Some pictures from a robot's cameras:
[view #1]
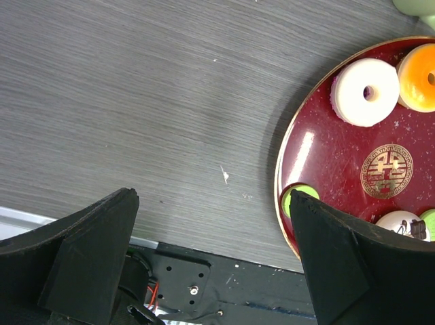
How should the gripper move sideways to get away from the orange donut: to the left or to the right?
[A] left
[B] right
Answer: [A]
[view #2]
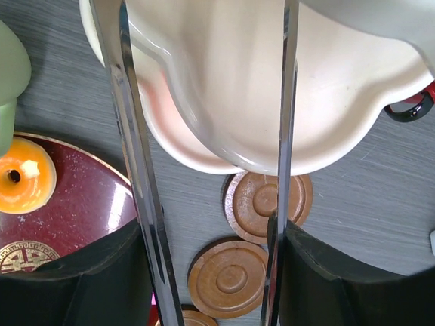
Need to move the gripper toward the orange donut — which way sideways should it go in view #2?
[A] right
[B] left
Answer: [B]
